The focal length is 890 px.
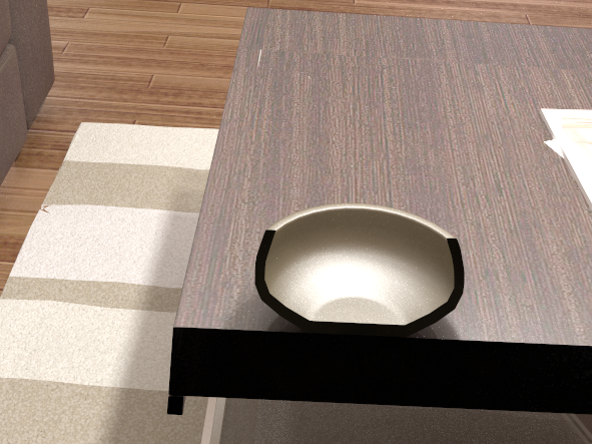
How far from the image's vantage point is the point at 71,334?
1637 mm

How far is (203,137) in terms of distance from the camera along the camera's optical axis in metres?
2.21

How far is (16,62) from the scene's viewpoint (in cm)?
194

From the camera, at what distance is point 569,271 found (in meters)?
0.97

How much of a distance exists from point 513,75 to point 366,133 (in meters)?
0.30

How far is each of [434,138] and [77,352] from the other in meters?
0.79

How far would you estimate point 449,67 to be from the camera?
136 centimetres

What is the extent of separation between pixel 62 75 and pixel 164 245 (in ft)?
2.74

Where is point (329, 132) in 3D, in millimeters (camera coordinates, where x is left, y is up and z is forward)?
(-44, 119, 1181)

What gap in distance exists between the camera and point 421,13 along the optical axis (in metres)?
2.92

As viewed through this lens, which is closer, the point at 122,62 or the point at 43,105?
the point at 43,105

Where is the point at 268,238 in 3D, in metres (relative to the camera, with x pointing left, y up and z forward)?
(0.03, -0.02, 0.88)

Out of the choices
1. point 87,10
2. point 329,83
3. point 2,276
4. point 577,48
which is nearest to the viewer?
point 329,83

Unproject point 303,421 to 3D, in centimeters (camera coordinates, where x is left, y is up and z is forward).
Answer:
(-1, -26, 116)

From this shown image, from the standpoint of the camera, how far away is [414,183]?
1.09 meters

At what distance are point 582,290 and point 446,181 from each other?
23 centimetres

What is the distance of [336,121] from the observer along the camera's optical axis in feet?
3.96

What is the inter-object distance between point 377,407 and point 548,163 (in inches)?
15.3

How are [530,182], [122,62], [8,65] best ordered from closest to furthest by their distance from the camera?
[530,182], [8,65], [122,62]

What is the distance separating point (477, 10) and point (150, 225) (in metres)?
1.57

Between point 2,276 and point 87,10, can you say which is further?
point 87,10

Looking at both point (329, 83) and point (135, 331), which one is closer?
point (329, 83)

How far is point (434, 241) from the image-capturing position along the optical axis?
89 centimetres
